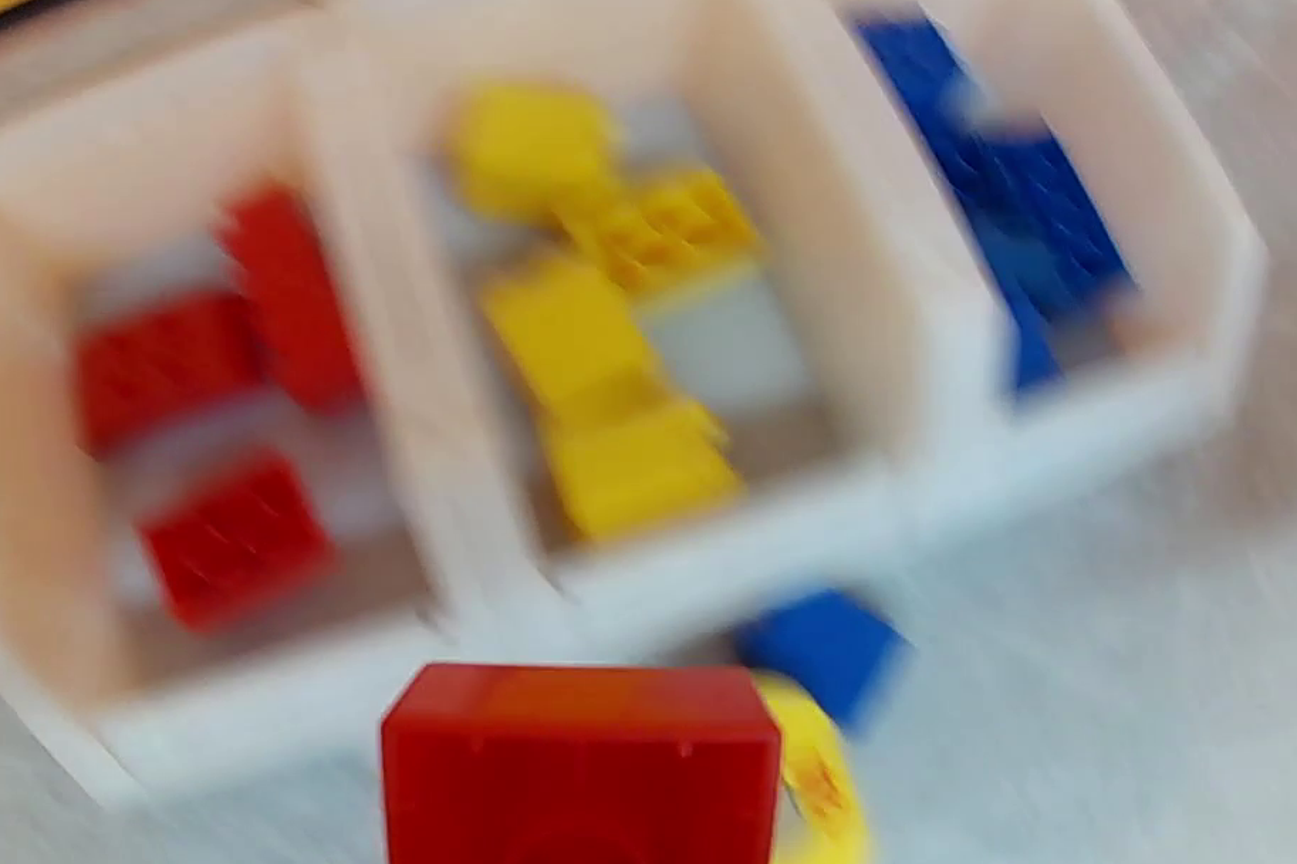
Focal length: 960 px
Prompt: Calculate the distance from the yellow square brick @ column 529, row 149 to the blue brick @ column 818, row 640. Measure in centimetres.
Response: 15.9 centimetres

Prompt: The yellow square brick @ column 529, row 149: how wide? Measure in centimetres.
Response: 4.7 centimetres

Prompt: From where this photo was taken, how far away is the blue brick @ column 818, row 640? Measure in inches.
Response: 9.8 inches

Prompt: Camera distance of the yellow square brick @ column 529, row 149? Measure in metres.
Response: 0.261 metres

